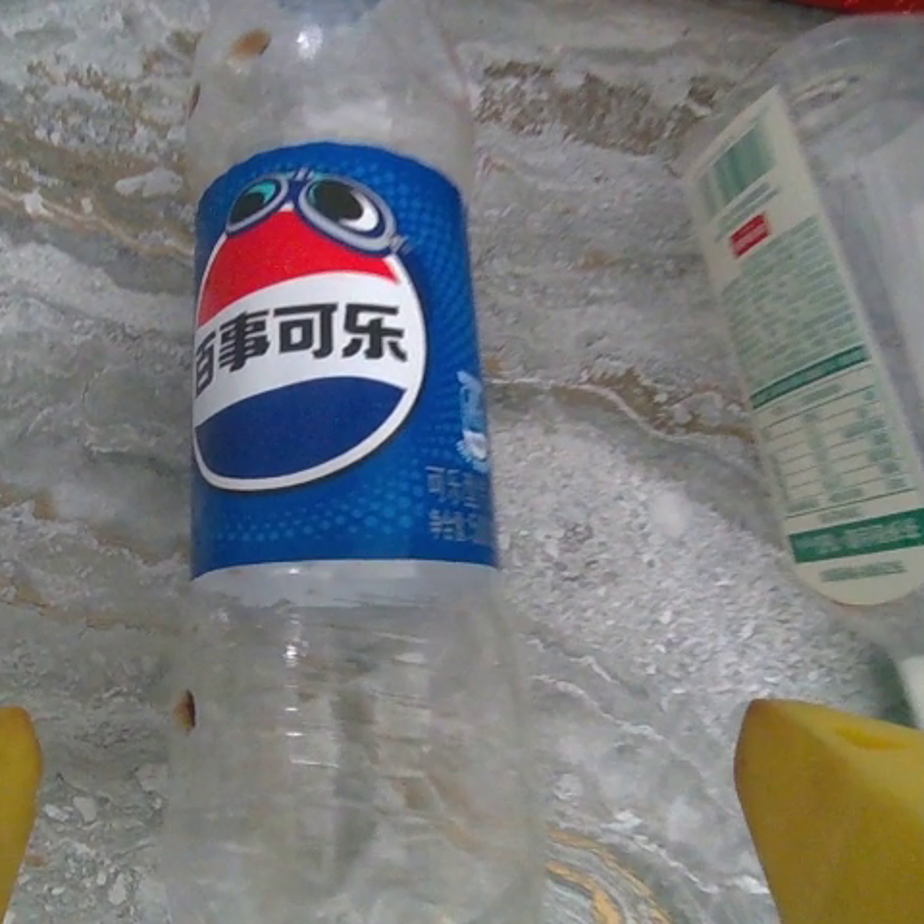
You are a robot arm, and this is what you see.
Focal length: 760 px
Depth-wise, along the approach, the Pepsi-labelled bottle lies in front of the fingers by 1.9 inches.
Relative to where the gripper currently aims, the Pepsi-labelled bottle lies 0.2 inches left and 2.3 inches down.
